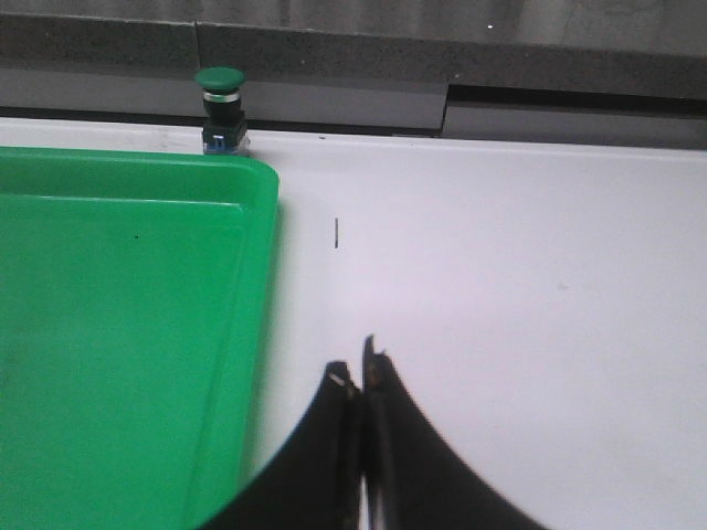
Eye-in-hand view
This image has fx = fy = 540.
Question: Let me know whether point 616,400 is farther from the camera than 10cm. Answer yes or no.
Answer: yes

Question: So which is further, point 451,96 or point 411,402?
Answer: I think point 451,96.

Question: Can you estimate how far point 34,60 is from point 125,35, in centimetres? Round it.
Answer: Looks like 9cm.

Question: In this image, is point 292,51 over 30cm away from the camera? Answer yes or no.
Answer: yes

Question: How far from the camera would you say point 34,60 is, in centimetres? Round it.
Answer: The depth is 47cm.

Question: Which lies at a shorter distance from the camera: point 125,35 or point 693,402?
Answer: point 693,402

